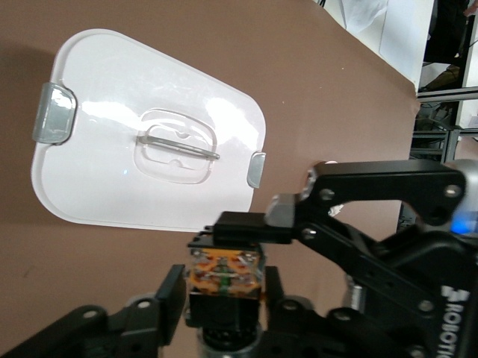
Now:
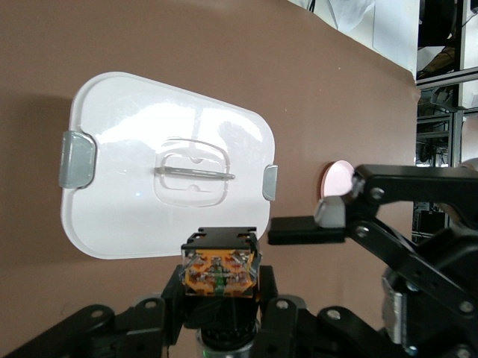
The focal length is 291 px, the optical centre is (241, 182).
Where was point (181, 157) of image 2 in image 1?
[167, 129]
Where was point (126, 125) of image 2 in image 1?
[112, 87]
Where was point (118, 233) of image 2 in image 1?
[90, 197]
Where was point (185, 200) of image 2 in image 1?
[165, 174]
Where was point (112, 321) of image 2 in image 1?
on the gripper
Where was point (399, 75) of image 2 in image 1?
[402, 85]
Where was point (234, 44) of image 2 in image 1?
[239, 27]
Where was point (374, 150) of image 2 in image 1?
[367, 156]
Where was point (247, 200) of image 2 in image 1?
[230, 184]
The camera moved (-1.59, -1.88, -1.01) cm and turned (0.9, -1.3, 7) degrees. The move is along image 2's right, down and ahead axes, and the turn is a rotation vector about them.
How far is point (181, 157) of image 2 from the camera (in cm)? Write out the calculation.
Same point in image 1: (167, 129)
Lens distortion: small
Without the rotation = (167, 129) rotated by (-0.9, 1.3, -7) degrees = (169, 143)
Parallax in y = 143 - 157 = -14 px
Pixels from centre = 143 - 182 = -39 px
Depth = (focal length * move down - pixels from centre * move ahead) / parallax = (291 * (-1.88) - (-39) * (-1.01)) / (-14) = (-547.08 - 39.39) / (-14) = -586.47 / (-14) = 41.9 cm
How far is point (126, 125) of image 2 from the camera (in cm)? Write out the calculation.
Same point in image 1: (112, 87)
Lens distortion: small
Without the rotation = (112, 87) rotated by (-0.9, 1.3, -7) degrees = (110, 109)
Parallax in x = 110 - 126 = -16 px
Pixels from centre = 110 - 241 = -131 px
Depth = (focal length * move right - pixels from centre * move ahead) / parallax = (291 * (-1.59) - (-131) * (-1.01)) / (-16) = (-462.69 - 132.31) / (-16) = -595 / (-16) = 37.2 cm
